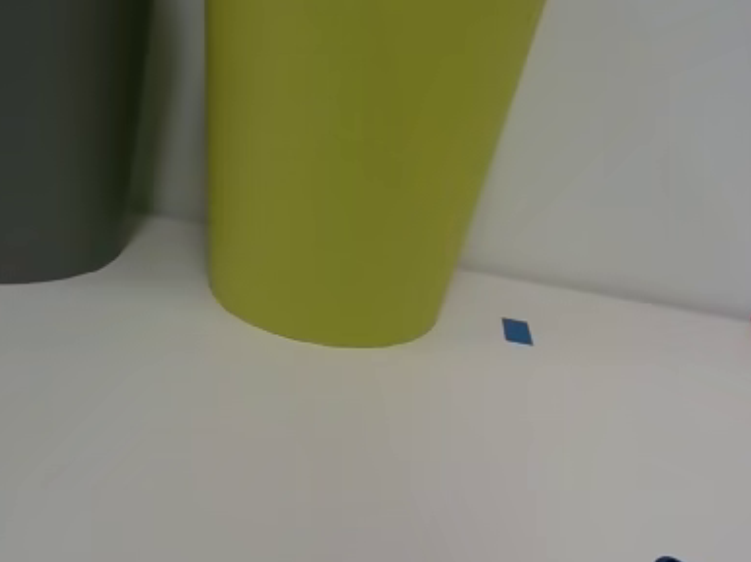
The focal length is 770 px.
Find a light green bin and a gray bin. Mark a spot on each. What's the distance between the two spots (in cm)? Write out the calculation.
Light green bin: pixel (362, 113), depth ~ 38.5 cm
Gray bin: pixel (10, 53), depth ~ 38.8 cm
Difference in the image plane ~ 18.4 cm
Depth difference = 38.8 - 38.5 = 0.3 cm
Straight-line distance = sqrt(difference in the image plane**2 + depth difference**2) = sqrt(18.4**2 + 0.3**2) = 18.4 cm
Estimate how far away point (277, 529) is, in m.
0.309
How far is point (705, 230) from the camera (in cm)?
59.7
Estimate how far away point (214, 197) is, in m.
0.457
